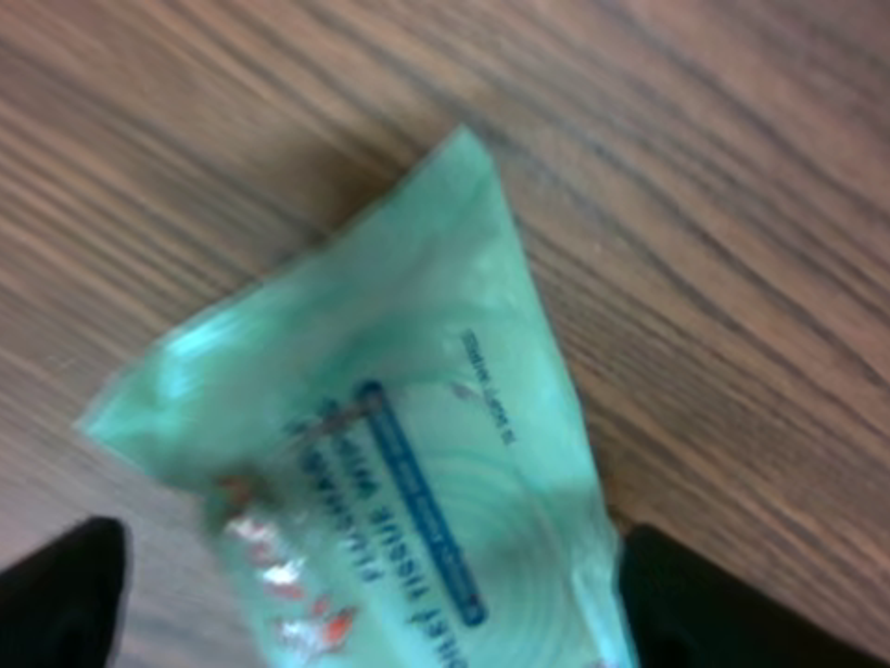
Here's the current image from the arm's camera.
the teal packet alignment move from the tool axis = 0.4cm left and 0.7cm up
the teal packet offset from fingertips along pointing direction = 3.3cm
